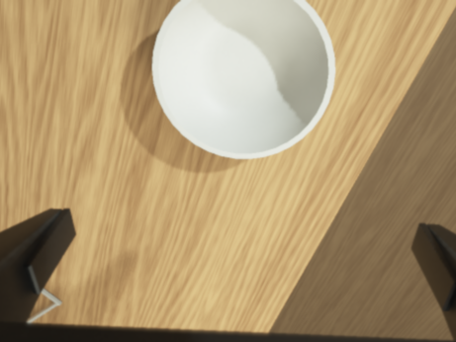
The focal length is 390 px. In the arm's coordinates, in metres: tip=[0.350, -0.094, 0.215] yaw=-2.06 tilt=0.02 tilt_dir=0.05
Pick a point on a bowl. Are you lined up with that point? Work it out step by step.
Bowl: at (243, 73)
Spot straight below the gripper: (252, 83)
Offset right in the picture ≈ -0.005 m
Offset up in the picture ≈ 0.005 m
Picture right, in the arm's axes = (cos(yaw), sin(yaw)) = (cos(-2.06), sin(-2.06)) = (-0.470, -0.883)
Picture up, in the arm's axes = (-sin(yaw), cos(yaw)) = (0.883, -0.470)
Move = offset right × picture right + offset up × picture up = -0.005 × (-0.470, -0.883) + 0.005 × (0.883, -0.470) = (0.007, 0.002) m
Target = tip + move = (0.350, -0.094) + (0.007, 0.002) = (0.357, -0.092) m
Length of the move = √(0.007² + 0.002²) = 0.007 m
Lined up (within 0.02 m)? 0.007 < 0.02, so yes
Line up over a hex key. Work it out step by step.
Hex key: at (48, 307)
Spot straight below the gripper: (252, 83)
Offset right in the picture ≈ -0.153 m
Offset up in the picture ≈ -0.190 m
Picture right, in the arm's axes = (cos(yaw), sin(yaw)) = (cos(-2.06), sin(-2.06)) = (-0.470, -0.883)
Picture up, in the arm's axes = (-sin(yaw), cos(yaw)) = (0.883, -0.470)
Move = offset right × picture right + offset up × picture up = -0.153 × (-0.470, -0.883) + (-0.190) × (0.883, -0.470) = (-0.096, 0.224) m
Target = tip + move = (0.350, -0.094) + (-0.096, 0.224) = (0.254, 0.130) m
Length of the move = √((-0.096)² + 0.224²) = 0.244 m
Lined up already (within 0.02 m)? 0.244 ≥ 0.02, so no
